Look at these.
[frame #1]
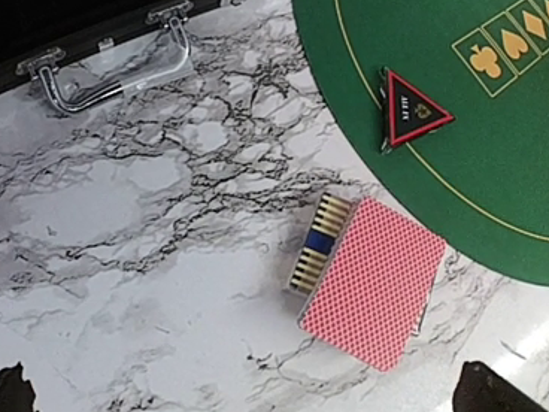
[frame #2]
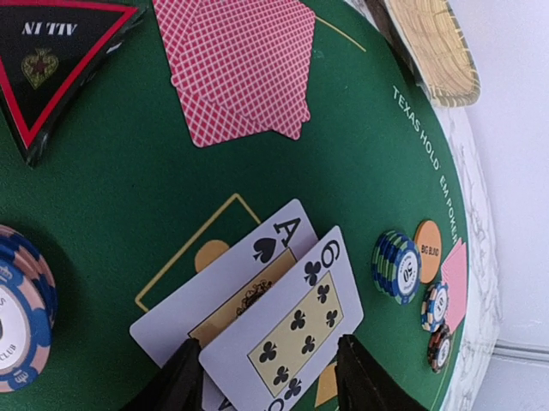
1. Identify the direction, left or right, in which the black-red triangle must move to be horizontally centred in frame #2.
right
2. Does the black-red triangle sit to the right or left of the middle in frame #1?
right
